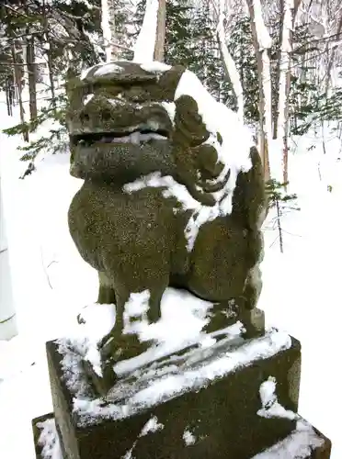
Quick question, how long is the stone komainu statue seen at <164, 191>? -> 0.72 meters.
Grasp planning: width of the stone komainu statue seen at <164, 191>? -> 0.51 meters.
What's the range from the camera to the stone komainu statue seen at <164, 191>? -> 1.56 meters.
